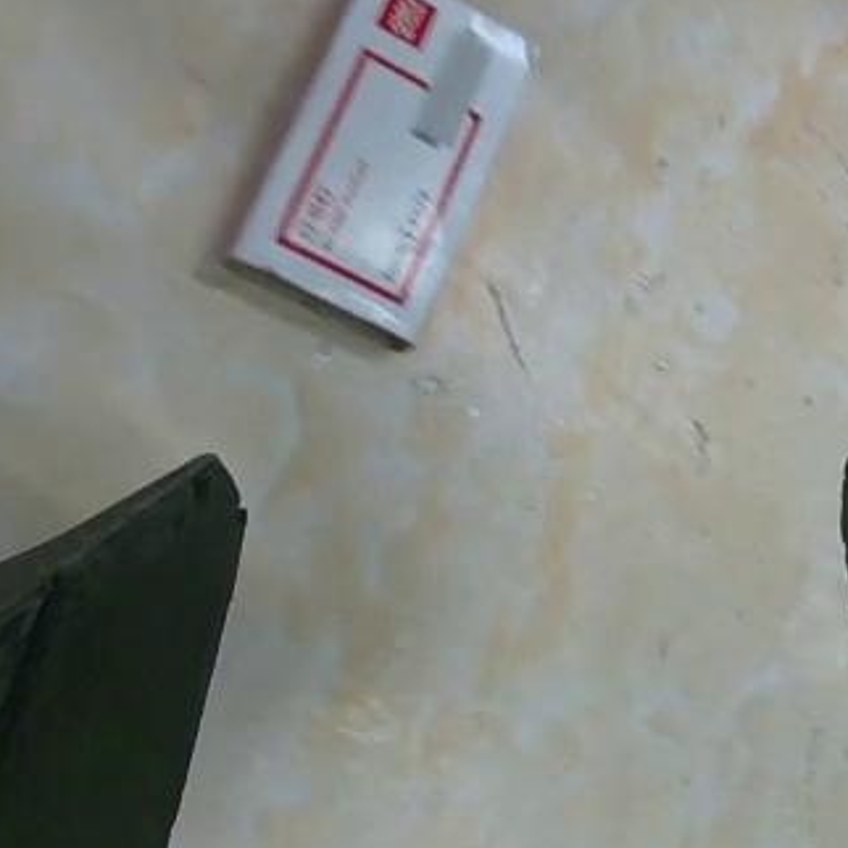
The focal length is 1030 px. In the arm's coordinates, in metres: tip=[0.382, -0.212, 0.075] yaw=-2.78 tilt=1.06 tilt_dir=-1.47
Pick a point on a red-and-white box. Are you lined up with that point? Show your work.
Red-and-white box: pixel (359, 214)
Going straight down, the gripper lands at: (416, 487)
Gap right in the picture ~ -0.016 m
Gap up in the picture ~ 0.050 m
Picture right, in the arm's axes = (cos(yaw), sin(yaw)) = (cos(-2.78), sin(-2.78)) = (-0.935, -0.354)
Picture up, in the arm's axes = (-sin(yaw), cos(yaw)) = (0.354, -0.935)
Move = gap right * picture right + gap up * picture up = -0.016 * (-0.935, -0.354) + 0.050 * (0.354, -0.935) = (0.033, -0.041) m
New position = tip + move = (0.382, -0.212) + (0.033, -0.041) = (0.415, -0.253) m
Length of the move = sqrt(0.033**2 + (-0.041)**2) = 0.053 m
Lined up (within 0.02 m)? 0.053 >= 0.02, so no
